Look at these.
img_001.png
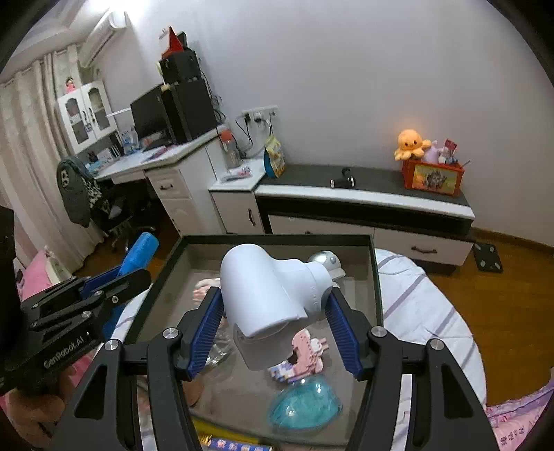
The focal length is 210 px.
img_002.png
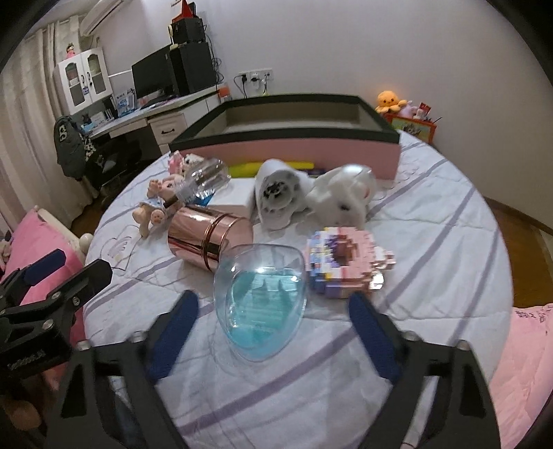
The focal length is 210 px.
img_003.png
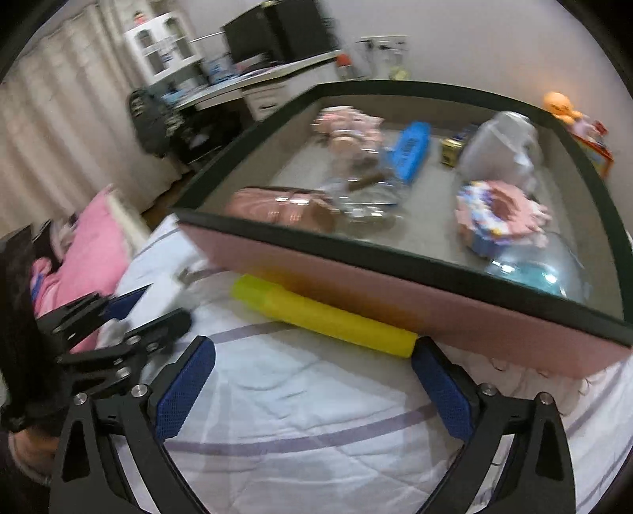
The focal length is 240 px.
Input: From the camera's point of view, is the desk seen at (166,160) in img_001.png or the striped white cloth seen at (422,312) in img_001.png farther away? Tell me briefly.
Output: Farther: the desk
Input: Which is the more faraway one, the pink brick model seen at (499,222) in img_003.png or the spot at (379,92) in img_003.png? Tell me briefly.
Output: the spot at (379,92) in img_003.png
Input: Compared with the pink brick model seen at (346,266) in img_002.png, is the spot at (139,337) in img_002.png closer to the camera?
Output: yes
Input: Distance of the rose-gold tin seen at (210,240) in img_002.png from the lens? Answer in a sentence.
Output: That's 13.3 cm.
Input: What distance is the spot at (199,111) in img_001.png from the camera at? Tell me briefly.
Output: 106.7 cm.
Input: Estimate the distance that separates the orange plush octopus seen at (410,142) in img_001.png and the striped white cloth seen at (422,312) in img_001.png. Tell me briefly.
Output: Straight line: 93.3 cm.
